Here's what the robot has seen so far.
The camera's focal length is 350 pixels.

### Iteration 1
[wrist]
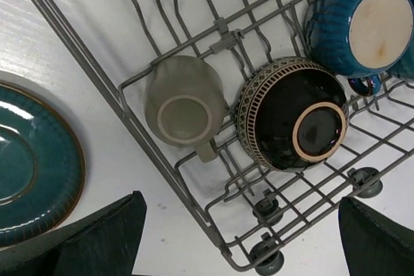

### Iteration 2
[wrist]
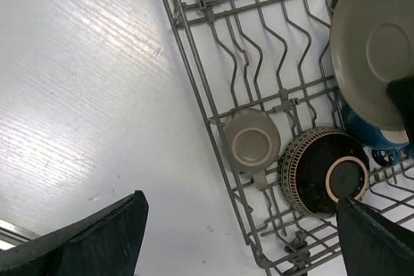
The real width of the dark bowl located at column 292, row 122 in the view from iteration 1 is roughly ten centimetres.
